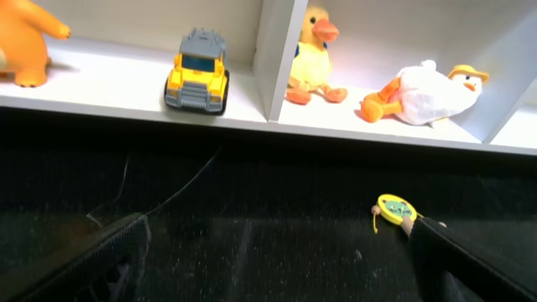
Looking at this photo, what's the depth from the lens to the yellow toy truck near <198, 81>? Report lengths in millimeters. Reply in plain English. The picture puts the yellow toy truck near <198, 81> at a depth of 259 millimeters.
